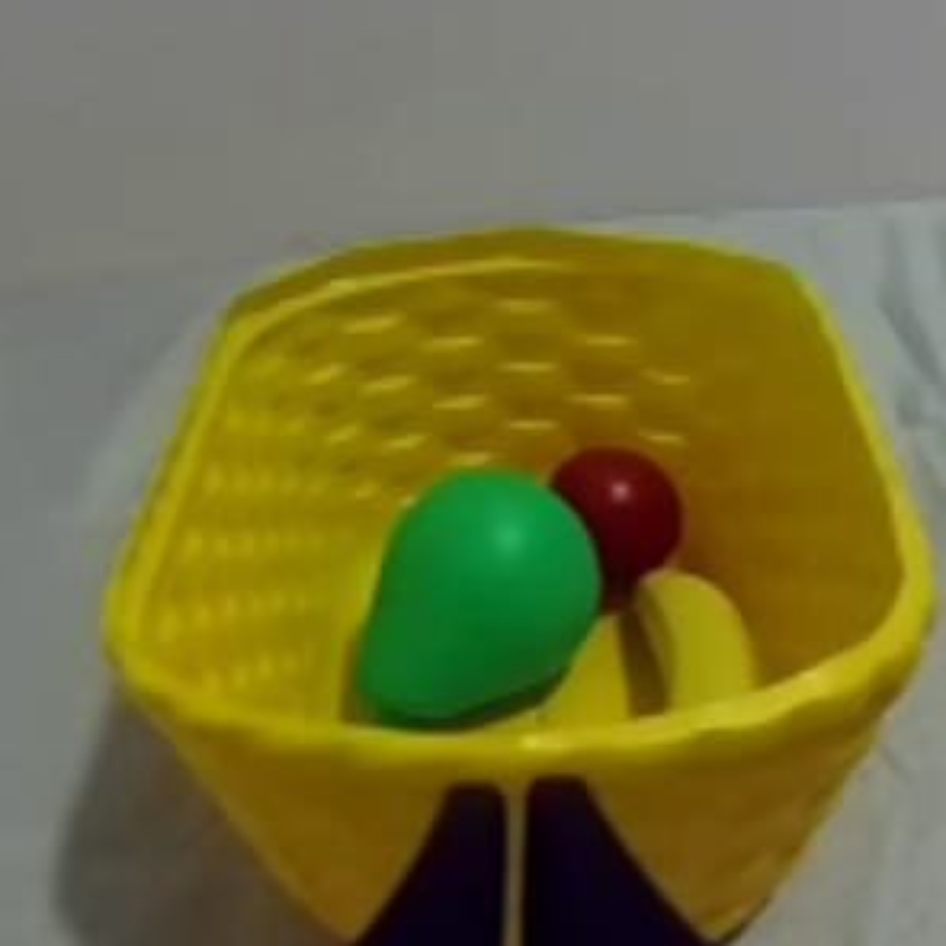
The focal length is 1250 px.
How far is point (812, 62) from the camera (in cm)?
61.3
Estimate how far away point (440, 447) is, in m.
0.450
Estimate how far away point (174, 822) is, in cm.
36.8
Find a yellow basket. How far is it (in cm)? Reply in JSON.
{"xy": [511, 347], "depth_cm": 43.4}
